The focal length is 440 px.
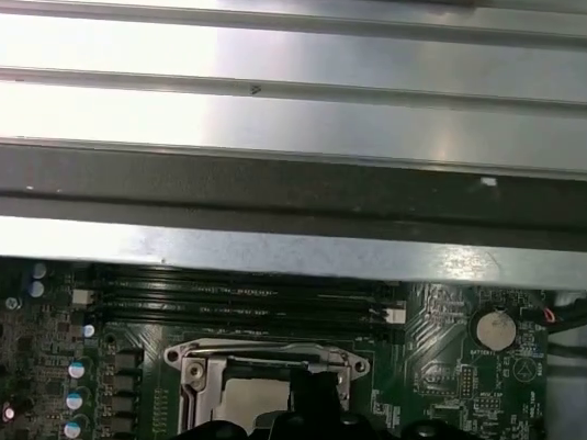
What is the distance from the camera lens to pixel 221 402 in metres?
0.21

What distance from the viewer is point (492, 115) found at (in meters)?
0.25

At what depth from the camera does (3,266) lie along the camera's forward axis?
0.21 m

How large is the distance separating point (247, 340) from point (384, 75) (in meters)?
0.17

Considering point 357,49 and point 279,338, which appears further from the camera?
point 357,49

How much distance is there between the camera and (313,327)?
21.7 cm

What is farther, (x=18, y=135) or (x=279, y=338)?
(x=18, y=135)

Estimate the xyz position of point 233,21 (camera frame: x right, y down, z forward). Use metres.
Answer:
(-0.036, -0.117, 0.257)

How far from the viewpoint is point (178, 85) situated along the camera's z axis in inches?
9.83

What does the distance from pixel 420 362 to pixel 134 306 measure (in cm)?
14.7

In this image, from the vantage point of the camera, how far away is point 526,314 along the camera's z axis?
222 millimetres

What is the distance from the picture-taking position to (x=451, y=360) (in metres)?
0.22

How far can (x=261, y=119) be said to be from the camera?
0.25 meters

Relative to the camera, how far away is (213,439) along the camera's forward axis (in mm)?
106

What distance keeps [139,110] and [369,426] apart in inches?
8.16

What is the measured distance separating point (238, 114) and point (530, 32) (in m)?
0.18

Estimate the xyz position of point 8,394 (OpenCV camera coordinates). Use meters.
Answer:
(-0.142, 0.087, 0.211)

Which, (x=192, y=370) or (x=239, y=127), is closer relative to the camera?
(x=192, y=370)

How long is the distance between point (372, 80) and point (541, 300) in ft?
0.49

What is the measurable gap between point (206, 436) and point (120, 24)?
230 millimetres

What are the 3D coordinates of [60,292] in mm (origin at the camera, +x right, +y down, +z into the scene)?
(-117, 36, 215)
